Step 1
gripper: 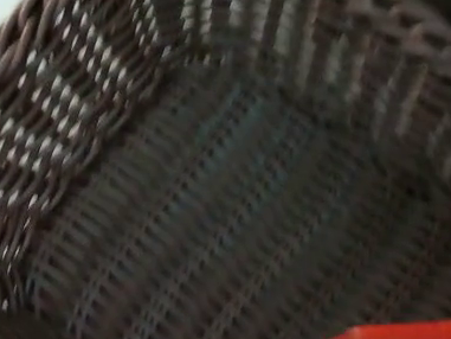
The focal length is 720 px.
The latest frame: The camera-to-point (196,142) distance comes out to 0.28 m.
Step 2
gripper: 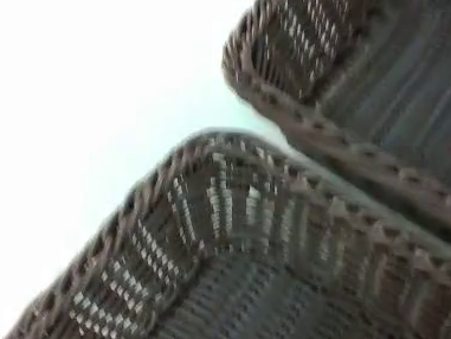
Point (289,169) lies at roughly 0.36 m from the camera.
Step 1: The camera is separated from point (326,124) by 0.29 m.
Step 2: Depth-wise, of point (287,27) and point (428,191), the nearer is point (428,191).
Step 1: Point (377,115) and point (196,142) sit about 0.07 m from each other.
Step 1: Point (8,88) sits 0.25 m from the camera.
